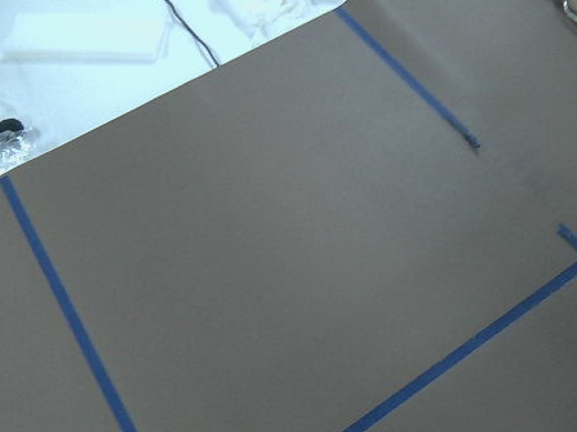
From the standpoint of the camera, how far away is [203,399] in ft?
1.57

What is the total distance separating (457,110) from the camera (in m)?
0.62

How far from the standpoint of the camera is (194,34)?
2.797 feet

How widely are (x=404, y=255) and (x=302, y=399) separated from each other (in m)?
0.16

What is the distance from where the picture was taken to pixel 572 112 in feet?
1.98

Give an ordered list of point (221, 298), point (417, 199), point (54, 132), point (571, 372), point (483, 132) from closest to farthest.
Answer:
point (571, 372) → point (221, 298) → point (417, 199) → point (483, 132) → point (54, 132)

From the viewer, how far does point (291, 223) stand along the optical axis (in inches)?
22.05

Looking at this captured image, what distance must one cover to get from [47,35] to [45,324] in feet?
1.64

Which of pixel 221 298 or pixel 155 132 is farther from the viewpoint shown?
pixel 155 132

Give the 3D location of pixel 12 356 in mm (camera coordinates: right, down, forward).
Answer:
(-229, 118, 513)

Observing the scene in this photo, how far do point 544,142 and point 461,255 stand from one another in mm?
159

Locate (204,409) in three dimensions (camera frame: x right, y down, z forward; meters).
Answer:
(-0.066, 0.154, 0.474)

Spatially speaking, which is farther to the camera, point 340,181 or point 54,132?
point 54,132

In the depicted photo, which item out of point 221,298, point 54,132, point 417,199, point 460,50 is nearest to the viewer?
point 221,298

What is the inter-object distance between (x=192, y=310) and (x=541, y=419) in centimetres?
29.9

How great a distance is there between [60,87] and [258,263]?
0.44 metres

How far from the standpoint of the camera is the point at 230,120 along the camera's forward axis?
631 millimetres

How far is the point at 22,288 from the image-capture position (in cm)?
54.6

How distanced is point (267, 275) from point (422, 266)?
0.14 m

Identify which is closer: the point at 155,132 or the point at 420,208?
the point at 420,208

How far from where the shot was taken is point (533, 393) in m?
0.46

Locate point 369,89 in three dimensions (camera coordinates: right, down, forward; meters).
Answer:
(0.086, -0.134, 0.640)

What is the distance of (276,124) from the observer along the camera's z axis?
0.62 m
